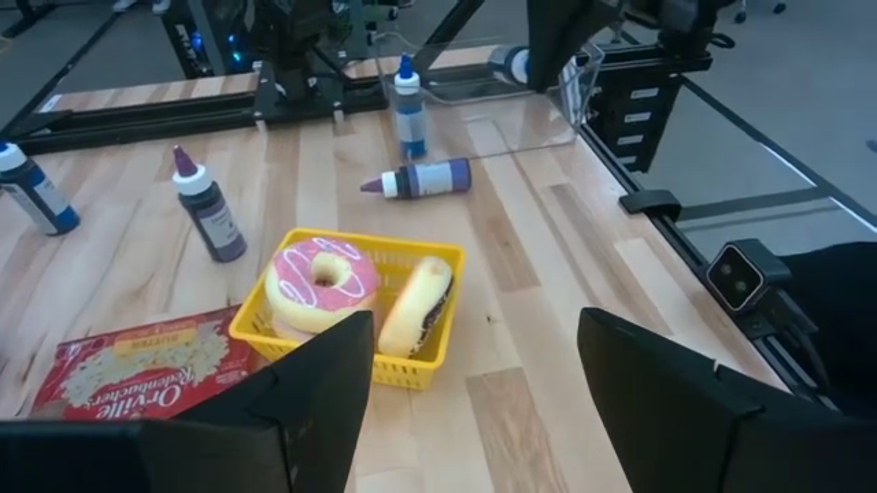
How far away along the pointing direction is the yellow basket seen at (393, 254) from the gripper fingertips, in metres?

About 0.251 m, forward only.

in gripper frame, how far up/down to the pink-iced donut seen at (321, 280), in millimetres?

The up/down offset of the pink-iced donut seen at (321, 280) from the tool axis, in the tool frame, is 85 mm down.

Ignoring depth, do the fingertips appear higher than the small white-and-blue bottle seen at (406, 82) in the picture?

No.

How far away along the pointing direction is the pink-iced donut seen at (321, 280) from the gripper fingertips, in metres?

About 0.222 m, forward only.

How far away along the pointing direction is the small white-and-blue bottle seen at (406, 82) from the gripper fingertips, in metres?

About 0.423 m, forward only.

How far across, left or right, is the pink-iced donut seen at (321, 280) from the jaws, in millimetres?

It comes to 105 mm to the left.

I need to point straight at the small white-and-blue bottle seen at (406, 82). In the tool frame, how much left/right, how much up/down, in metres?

It's 0.050 m to the left and 0.063 m up.

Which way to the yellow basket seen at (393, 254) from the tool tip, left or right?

My answer: left.

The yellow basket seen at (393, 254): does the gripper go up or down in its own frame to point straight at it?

In the gripper's frame, pointing straight at the yellow basket seen at (393, 254) requires the gripper to move down.

